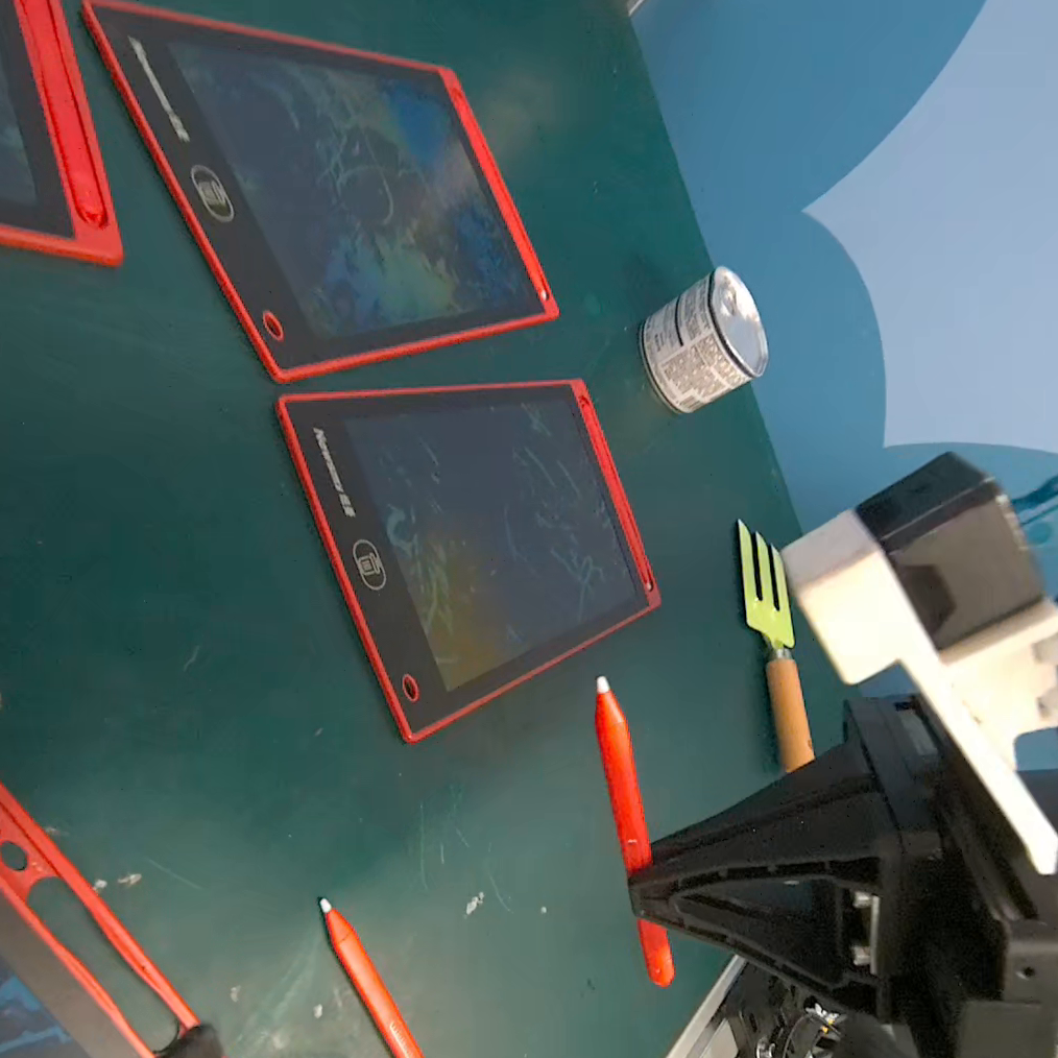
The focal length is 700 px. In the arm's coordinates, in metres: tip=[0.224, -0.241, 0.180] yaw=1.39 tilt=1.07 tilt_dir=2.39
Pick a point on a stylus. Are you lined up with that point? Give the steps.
Stylus: at (346, 942)
Where the gripper would land if lowered straight down: (139, 970)
Gap right in the image ≈ 0.068 m
Gap up in the image ≈ 0.005 m
Image right, in the arm's axes = (cos(yaw), sin(yaw)) = (cos(1.39), sin(1.39)) = (0.180, 0.984)
Image up, in the arm's axes = (-sin(yaw), cos(yaw)) = (-0.984, 0.180)
Move = gap right * image right + gap up * image up = 0.068 * (0.180, 0.984) + 0.005 * (-0.984, 0.180) = (0.007, 0.068) m
Goal = tip + move = (0.224, -0.241) + (0.007, 0.068) = (0.231, -0.173) m
Distance to move = sqrt(0.007^2 + 0.068^2) = 0.068 m
Lined up (within 0.02 m)? 0.068 >= 0.02, so no
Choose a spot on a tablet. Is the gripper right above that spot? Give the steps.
Tablet: at (318, 151)
Where the gripper would land if lowered straight down: (139, 970)
Gap right in the image ≈ 0.017 m
Gap up in the image ≈ 0.321 m
Image right, in the arm's axes = (cos(yaw), sin(yaw)) = (cos(1.39), sin(1.39)) = (0.180, 0.984)
Image up, in the arm's axes = (-sin(yaw), cos(yaw)) = (-0.984, 0.180)
Move = gap right * image right + gap up * image up = 0.017 * (0.180, 0.984) + 0.321 * (-0.984, 0.180) = (-0.313, 0.075) m
Goal = tip + move = (0.224, -0.241) + (-0.313, 0.075) = (-0.089, -0.166) m
Distance to move = sqrt((-0.313)^2 + 0.075^2) = 0.322 m
Lined up (within 0.02 m)? 0.322 >= 0.02, so no
